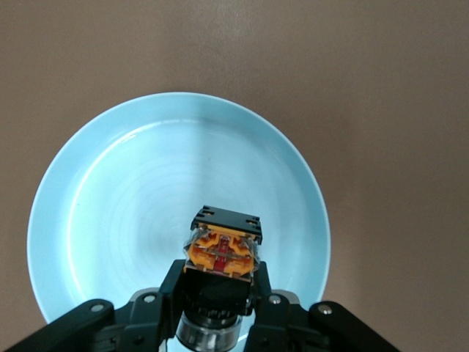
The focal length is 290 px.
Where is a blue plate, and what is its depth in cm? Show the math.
Location: (122, 191)
Opposite edges: (31, 211), (321, 195)
Span in the image = √((321 - 31)² + (211 - 195)²) = 290 px
Physical span ≈ 18.2 cm
Depth = focal length × physical span / span in the image = 290 × 18.2 / 290 = 18.2 cm
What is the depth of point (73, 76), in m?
0.202
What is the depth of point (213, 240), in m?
0.133
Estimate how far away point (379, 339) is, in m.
0.093
